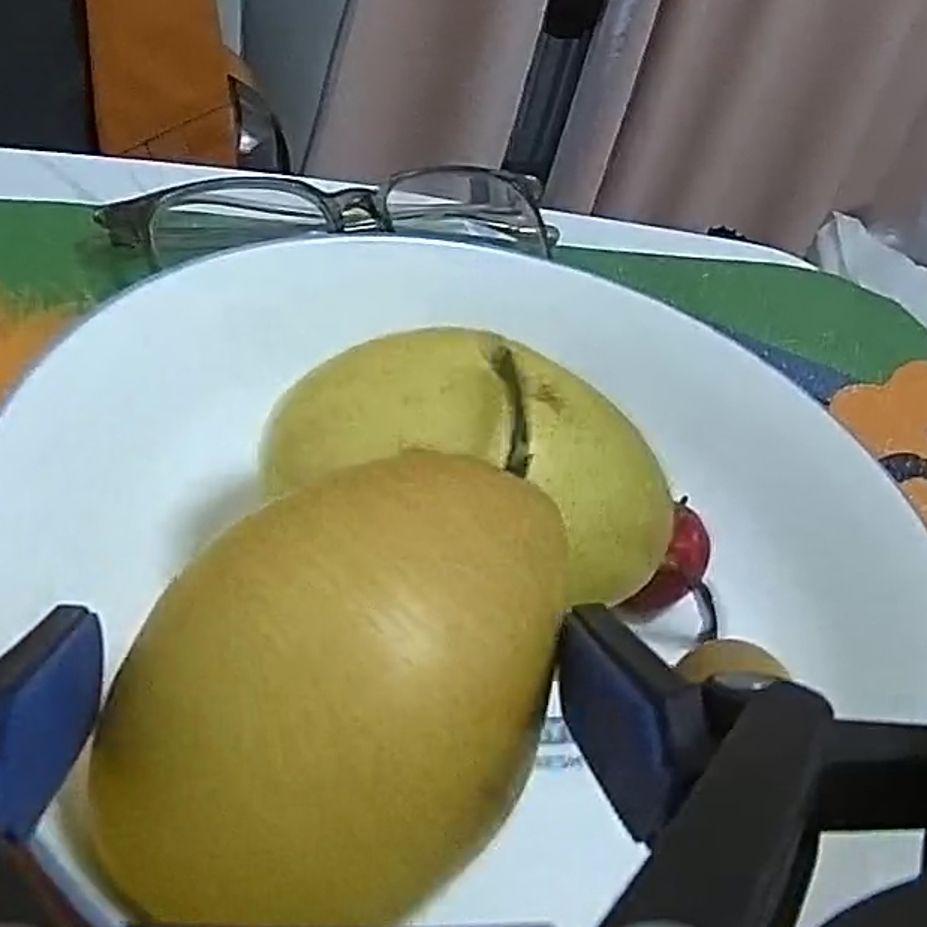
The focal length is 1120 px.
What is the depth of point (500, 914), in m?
0.177
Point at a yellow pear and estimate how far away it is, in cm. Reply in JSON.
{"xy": [324, 712], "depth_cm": 11.8}
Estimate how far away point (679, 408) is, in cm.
26.3
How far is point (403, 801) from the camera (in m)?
0.118
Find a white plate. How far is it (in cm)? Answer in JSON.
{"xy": [123, 448], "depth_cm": 22.0}
